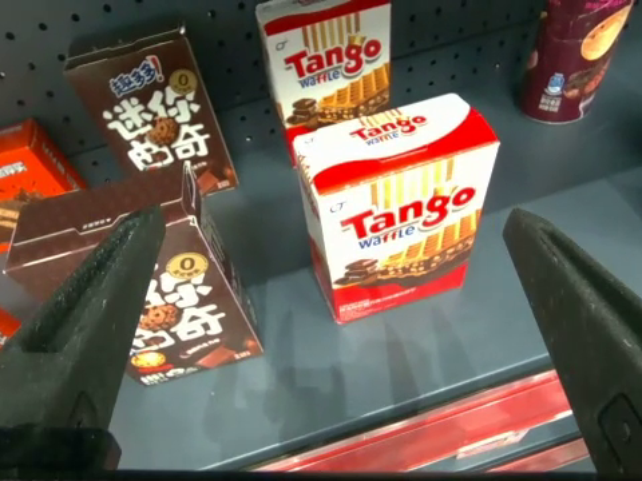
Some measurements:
If I'm looking through this camera, how far away is the spot at pixel 314,432 (inches)? No need to be exact. Write numbers in words. -> Eleven inches
Please tell me the depth of the spot at pixel 595,28 as seen from the camera. Measure in inches. No need to be exact. Write numbers in words. -> Fourteen inches
So how far away from us is the spot at pixel 399,36 in this picture (inches)? No need to be exact. Write numbers in words. -> Sixteen inches
